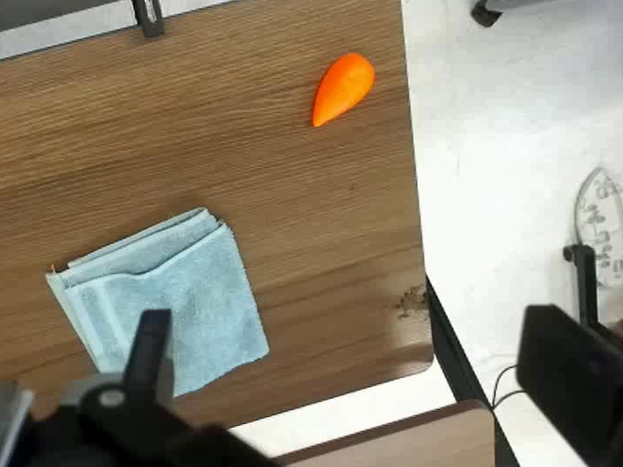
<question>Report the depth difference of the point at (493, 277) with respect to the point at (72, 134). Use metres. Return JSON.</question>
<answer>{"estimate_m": 1.06}</answer>
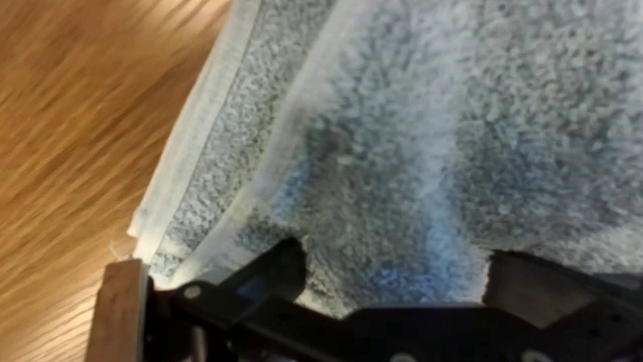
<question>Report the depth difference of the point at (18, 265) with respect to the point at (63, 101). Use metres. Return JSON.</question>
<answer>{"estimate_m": 0.04}</answer>
